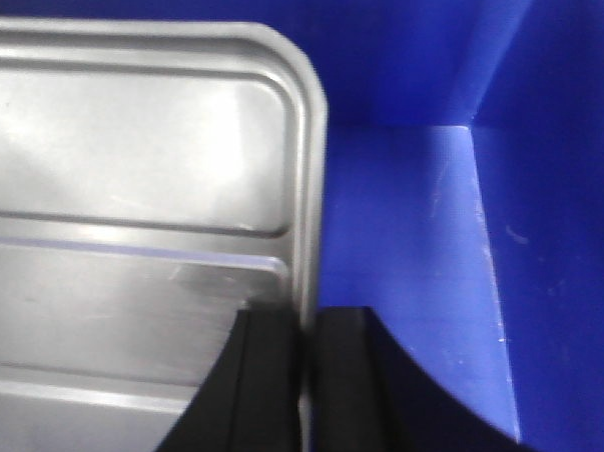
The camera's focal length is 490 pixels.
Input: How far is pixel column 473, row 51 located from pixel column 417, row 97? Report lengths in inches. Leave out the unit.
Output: 2.1
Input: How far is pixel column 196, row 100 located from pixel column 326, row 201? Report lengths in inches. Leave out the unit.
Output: 9.9
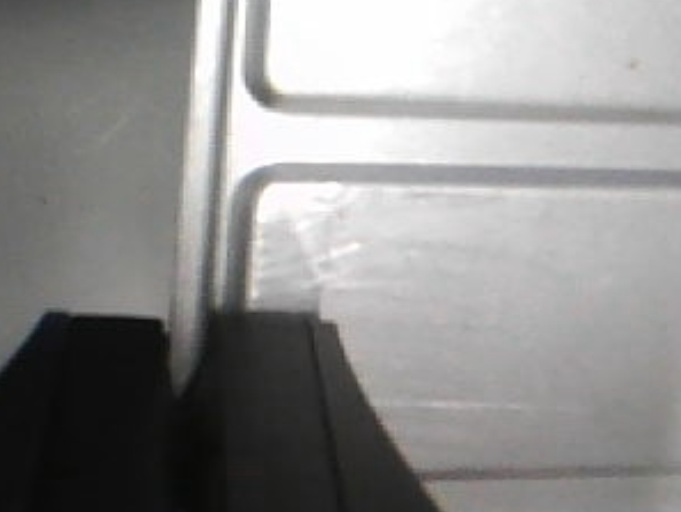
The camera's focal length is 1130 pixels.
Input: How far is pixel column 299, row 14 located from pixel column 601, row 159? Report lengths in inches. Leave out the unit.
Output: 1.7
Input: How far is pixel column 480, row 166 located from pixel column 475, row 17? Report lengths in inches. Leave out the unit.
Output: 0.7
